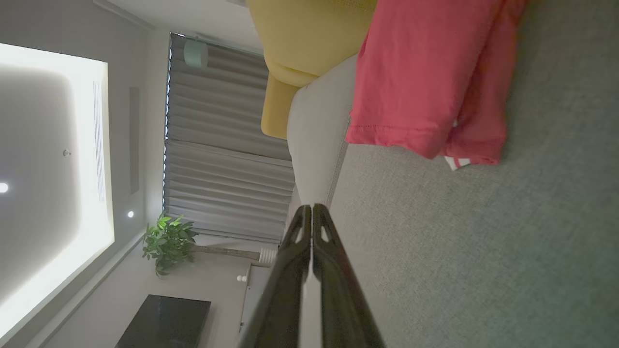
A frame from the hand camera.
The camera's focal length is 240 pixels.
What depth would a depth sensor at the camera report for the garment near (425, 72) in feet? Number only.
Answer: 0.5
So how far away from us is pixel (494, 158) in this picture in feet? Number only.
Answer: 0.4
depth of pixel (106, 285)
Use feet. Number only.
Answer: 9.2
Please tell me the depth of pixel (242, 139) as seen from the camera. Use feet. Number only.
Answer: 12.0
